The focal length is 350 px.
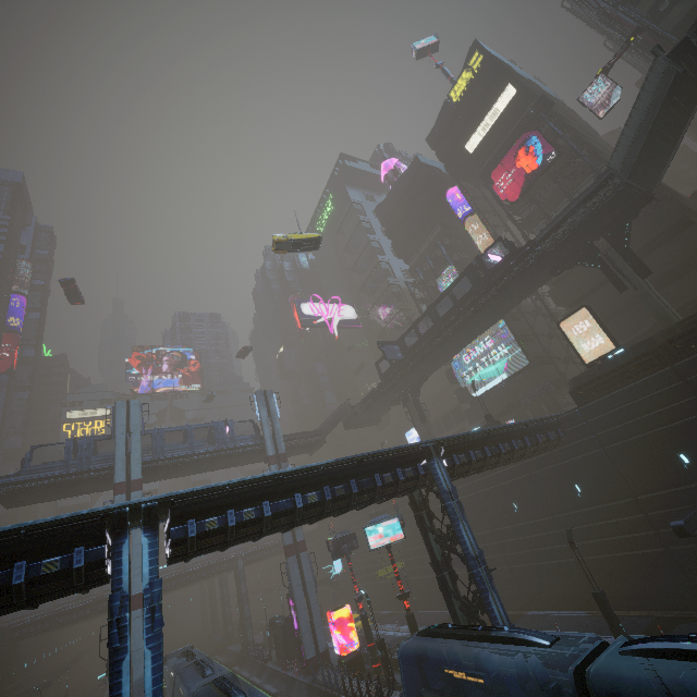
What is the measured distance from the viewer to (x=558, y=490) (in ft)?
84.4

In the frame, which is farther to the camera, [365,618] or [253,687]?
[253,687]

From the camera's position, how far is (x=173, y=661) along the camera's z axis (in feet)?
106

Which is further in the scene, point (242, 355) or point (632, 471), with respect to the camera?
point (242, 355)

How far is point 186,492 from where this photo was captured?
1247 centimetres

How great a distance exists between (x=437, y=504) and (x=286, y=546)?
616 inches

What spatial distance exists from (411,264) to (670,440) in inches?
1649

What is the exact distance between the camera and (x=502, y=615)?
15.4 metres

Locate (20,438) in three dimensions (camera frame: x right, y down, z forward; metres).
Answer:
(-74.61, 20.42, 79.19)

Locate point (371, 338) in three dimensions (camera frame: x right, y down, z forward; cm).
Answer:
(480, -212, 7144)

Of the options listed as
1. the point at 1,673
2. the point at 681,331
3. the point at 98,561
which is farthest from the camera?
the point at 1,673

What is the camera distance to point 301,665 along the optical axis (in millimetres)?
32750

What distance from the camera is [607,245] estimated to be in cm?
3194

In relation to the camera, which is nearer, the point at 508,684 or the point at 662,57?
the point at 508,684

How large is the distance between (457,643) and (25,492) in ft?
121

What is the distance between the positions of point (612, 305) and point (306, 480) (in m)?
32.3

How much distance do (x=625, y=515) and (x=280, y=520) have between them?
2219cm

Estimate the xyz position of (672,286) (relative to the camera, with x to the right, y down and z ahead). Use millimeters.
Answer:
(26133, -4963, 28109)

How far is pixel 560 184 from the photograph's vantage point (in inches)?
1342

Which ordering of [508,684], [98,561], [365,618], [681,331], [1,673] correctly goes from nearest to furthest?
[508,684]
[98,561]
[681,331]
[365,618]
[1,673]

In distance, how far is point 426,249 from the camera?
174 ft

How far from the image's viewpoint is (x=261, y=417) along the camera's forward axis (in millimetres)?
40562

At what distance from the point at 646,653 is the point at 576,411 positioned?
19.2m
